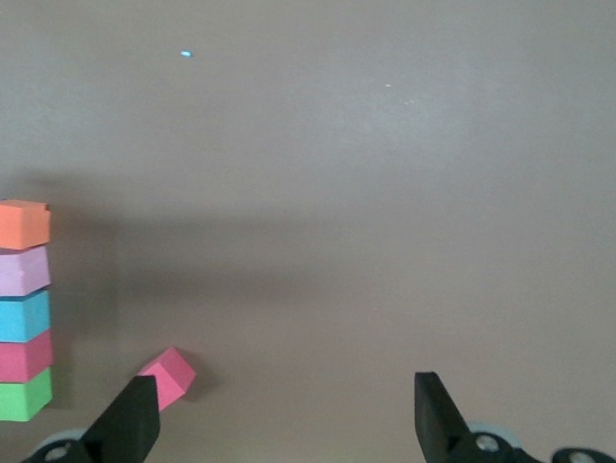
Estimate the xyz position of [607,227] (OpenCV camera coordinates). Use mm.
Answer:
(437, -6, 623)

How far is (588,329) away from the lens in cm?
65.2

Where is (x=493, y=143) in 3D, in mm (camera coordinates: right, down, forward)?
(264, -124, 610)

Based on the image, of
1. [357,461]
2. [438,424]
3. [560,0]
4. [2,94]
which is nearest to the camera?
[438,424]

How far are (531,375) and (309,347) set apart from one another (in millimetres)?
346

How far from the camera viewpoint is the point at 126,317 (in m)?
0.682

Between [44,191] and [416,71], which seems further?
[44,191]

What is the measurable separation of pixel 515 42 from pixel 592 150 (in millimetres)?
190

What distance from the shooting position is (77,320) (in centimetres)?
68.7

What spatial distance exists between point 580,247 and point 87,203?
28.85 inches

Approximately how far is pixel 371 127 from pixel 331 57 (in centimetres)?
11.2

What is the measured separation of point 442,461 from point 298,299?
0.551 meters

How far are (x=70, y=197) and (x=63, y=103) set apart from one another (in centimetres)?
13.6

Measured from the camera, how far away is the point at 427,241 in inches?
25.16

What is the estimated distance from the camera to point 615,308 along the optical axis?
644 millimetres

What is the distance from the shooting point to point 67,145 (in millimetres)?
639

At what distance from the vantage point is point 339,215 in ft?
2.094

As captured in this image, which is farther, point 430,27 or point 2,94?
point 2,94

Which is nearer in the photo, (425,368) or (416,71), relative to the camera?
(416,71)

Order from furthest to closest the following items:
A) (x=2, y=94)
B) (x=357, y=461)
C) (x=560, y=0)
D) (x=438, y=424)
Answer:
(x=357, y=461), (x=2, y=94), (x=560, y=0), (x=438, y=424)

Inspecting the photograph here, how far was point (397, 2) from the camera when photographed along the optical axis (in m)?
0.583

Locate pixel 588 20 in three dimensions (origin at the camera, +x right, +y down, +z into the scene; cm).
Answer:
(38.3, -28.7, 57.6)

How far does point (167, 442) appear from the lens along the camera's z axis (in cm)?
71.6
